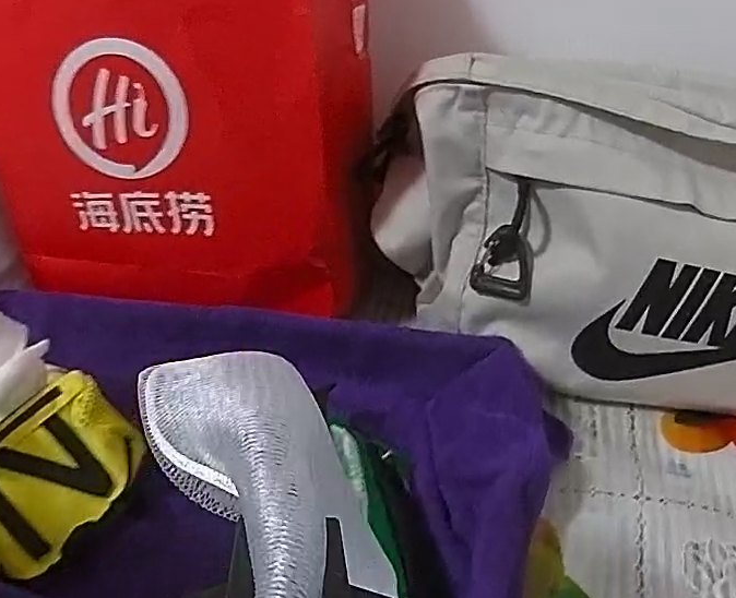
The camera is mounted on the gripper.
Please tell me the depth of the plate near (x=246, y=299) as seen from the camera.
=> I can't tell, because I don't see any plate.
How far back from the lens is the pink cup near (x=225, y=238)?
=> I can't spot any pink cup.
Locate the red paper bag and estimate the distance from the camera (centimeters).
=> (x=165, y=116), 34.2 centimeters
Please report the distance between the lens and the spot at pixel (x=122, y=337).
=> 39.6 centimeters
